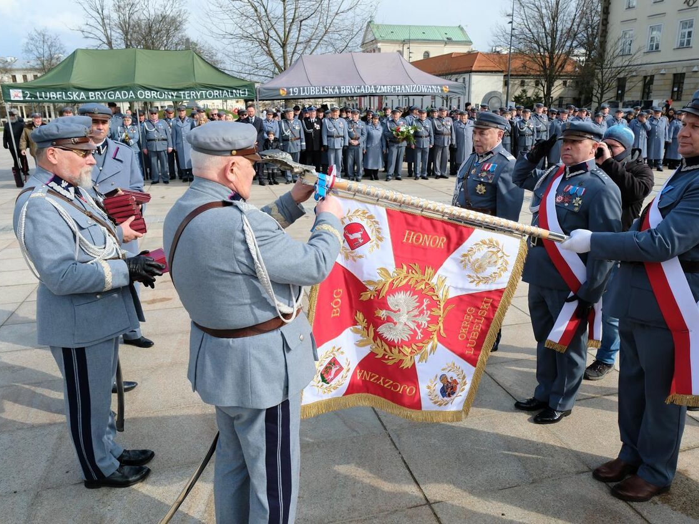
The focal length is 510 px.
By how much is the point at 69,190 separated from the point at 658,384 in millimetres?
3192

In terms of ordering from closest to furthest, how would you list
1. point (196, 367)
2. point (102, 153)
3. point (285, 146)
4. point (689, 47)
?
1. point (196, 367)
2. point (102, 153)
3. point (285, 146)
4. point (689, 47)

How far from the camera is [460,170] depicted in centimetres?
459

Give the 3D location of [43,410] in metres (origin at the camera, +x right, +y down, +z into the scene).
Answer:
(-2.18, 1.06, 3.64)

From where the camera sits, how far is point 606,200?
3125 mm

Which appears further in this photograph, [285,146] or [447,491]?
[285,146]

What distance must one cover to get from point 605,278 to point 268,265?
2.32m

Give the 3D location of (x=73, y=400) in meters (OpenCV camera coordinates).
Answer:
(-1.44, 0.73, 2.68)

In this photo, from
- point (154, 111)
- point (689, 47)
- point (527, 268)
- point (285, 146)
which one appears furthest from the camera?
point (689, 47)

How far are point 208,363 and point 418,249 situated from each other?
114cm

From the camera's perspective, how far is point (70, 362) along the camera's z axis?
264 cm

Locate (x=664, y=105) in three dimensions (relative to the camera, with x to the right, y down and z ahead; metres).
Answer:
(13.18, -6.53, 21.60)

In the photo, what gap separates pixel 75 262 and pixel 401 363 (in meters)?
1.68

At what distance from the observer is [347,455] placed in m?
3.14

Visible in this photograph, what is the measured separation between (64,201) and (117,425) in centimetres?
148

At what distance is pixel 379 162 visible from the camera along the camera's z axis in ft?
49.9

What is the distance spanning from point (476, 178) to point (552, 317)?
134 centimetres

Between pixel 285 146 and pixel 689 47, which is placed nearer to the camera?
pixel 285 146

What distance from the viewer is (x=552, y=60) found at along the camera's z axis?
3822 cm

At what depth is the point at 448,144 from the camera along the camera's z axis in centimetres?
1524

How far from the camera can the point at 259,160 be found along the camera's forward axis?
2003mm

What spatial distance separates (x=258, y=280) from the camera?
6.26 feet
